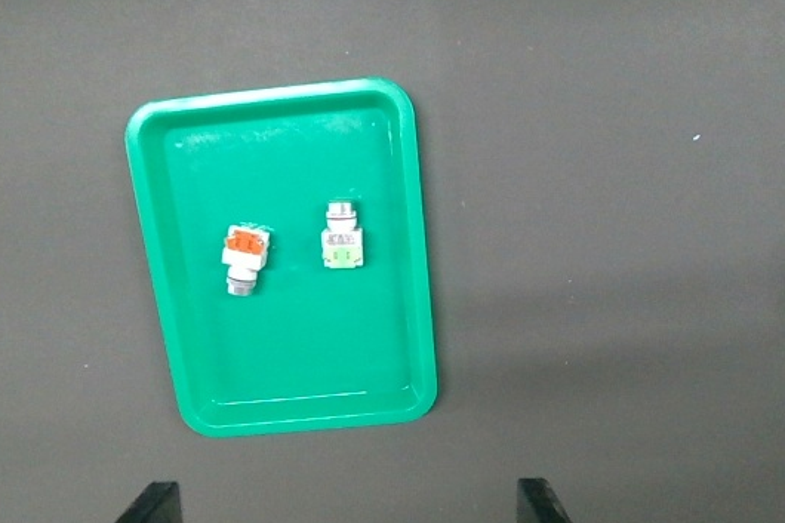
Tell me the width of the green tray in the real world. In m, please. Format: JSON
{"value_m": 0.263}

Tell me how far into the scene the green tray sits, measured from the camera. In m, please. Format: JSON
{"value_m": 0.593}

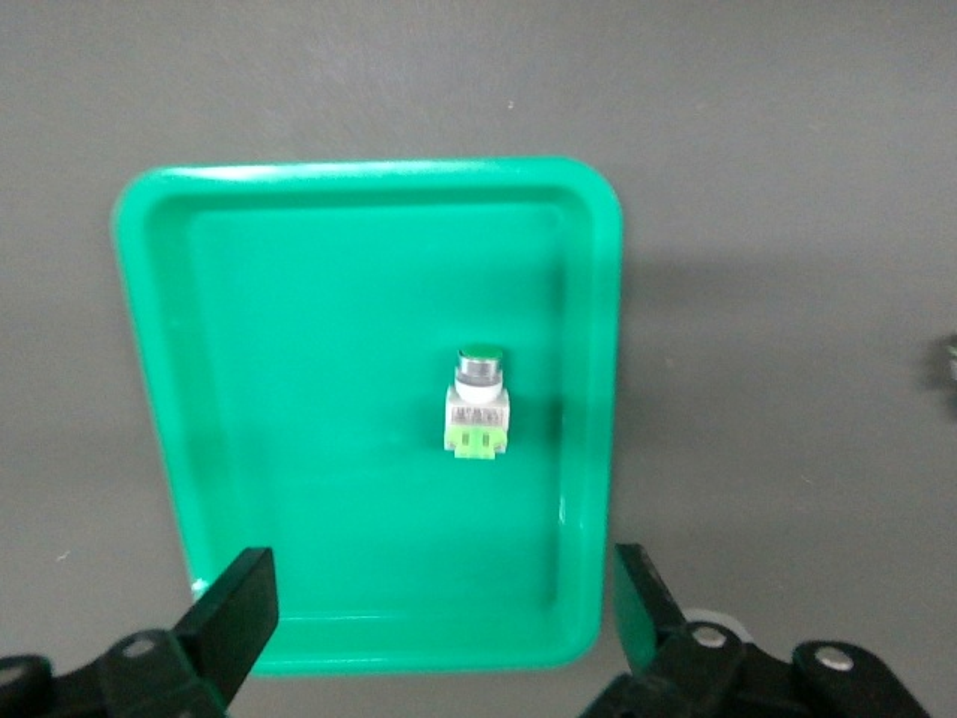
Tell me how far into the scene the green tray sits, measured from the camera. In m, please. Format: JSON
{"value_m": 0.339}

